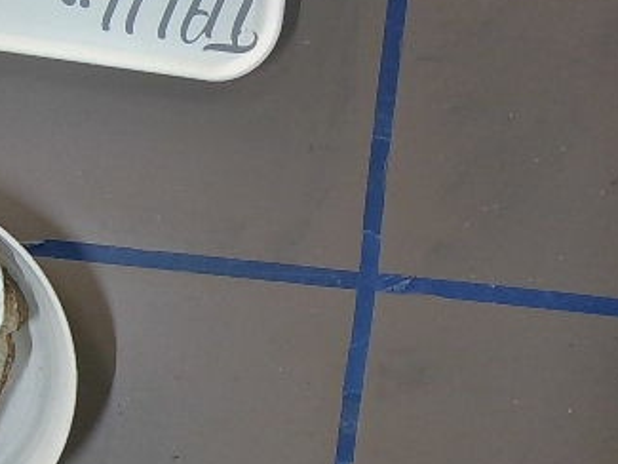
1. Pixel (331, 212) — depth? (Unit: centimeters) Roughly is fine.
47
2. Pixel (69, 392) — depth? (Unit: centimeters) Roughly is fine.
46
3. Pixel (495, 371) — depth? (Unit: centimeters) Roughly is fine.
48
